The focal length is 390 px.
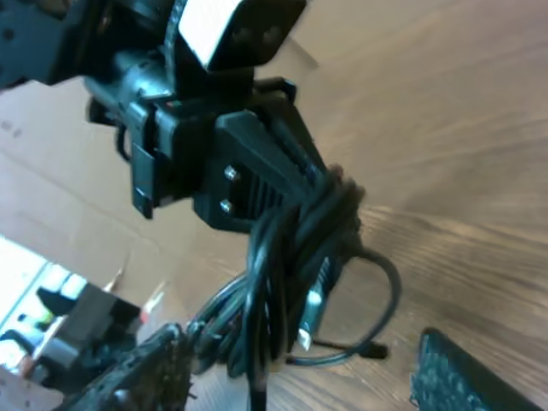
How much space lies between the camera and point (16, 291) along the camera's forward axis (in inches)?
147.17

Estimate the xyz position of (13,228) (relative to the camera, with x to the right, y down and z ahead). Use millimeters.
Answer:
(-565, 50, 904)

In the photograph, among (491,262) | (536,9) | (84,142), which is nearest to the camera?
(491,262)

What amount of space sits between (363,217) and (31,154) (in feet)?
2.533

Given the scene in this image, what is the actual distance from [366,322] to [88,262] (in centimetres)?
78.7

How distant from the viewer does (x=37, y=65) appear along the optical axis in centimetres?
22.2

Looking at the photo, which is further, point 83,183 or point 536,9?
point 83,183

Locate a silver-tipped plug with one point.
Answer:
(312, 303)

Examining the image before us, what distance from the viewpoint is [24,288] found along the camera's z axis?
3.758 metres

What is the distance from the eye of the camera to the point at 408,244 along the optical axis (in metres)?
0.364

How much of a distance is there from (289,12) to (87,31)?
12.8 centimetres

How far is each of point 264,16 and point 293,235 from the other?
92 mm

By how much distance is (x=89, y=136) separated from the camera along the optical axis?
91.2cm

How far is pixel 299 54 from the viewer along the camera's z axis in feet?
3.270

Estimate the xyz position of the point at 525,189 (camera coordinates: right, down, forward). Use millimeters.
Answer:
(199, -12, 291)

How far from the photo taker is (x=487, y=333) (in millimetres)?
254

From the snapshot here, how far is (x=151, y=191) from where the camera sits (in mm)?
197

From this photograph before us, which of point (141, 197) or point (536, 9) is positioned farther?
point (536, 9)
